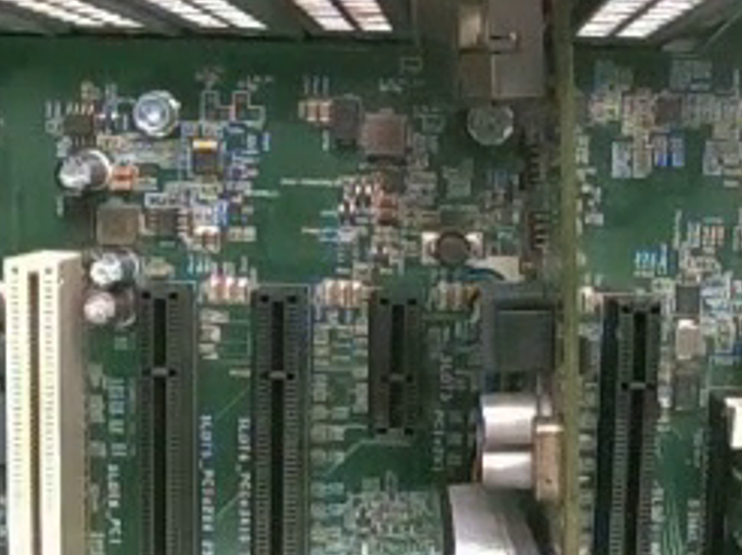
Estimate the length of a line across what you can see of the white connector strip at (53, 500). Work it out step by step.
Real size ~ 1.3 cm
Edges: (7, 500), (85, 500)
Size in pixels = 85 - 7 = 78 px
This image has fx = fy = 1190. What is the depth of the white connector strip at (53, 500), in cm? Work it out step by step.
Distance from the camera = focal length * real size / size in pixels = 1190 * 1.3 / 78 = 19.8 cm
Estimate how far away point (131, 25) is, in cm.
19.1
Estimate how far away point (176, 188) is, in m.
0.211
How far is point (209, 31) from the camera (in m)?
0.201
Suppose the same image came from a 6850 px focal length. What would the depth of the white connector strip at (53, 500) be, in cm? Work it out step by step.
Distance from the camera = focal length * real size / size in pixels = 6850 * 1.3 / 78 = 114.2 cm
